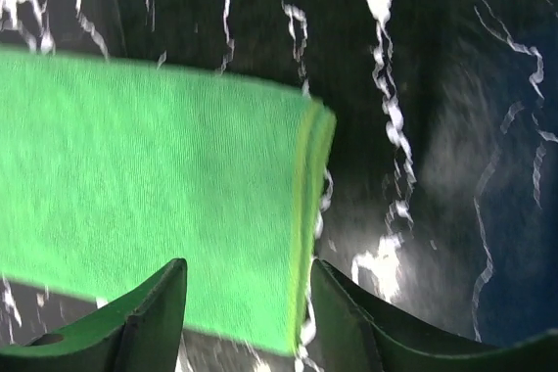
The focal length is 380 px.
Q: With 0.04 metres more along my pointing direction, would I still be short of the green towel at (86, 171)? Reply YES or NO.
A: YES
Q: Is the target, the green towel at (86, 171), left or right of where the fingers are? Answer in a sentence.
A: It's left for the green towel at (86, 171).
